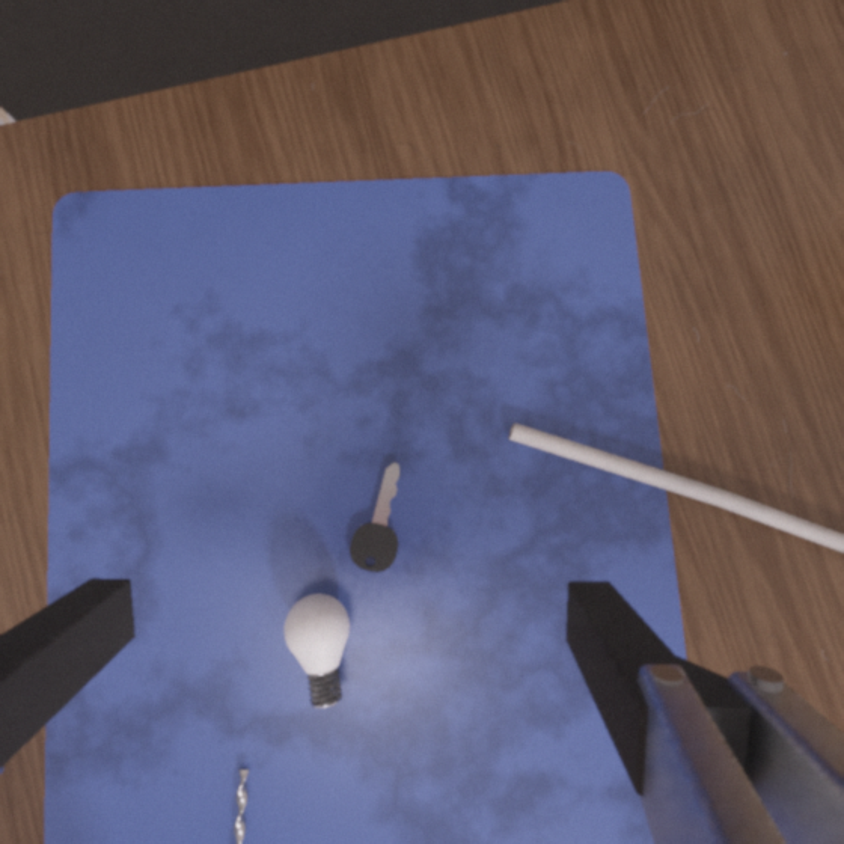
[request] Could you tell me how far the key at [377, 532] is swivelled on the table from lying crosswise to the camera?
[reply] 76°
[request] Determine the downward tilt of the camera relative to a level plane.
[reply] 83°
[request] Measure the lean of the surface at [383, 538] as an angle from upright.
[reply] 89°
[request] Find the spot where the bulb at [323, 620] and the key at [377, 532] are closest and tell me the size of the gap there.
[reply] 0.014 m
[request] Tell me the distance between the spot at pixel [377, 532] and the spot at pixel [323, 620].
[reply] 0.039 m
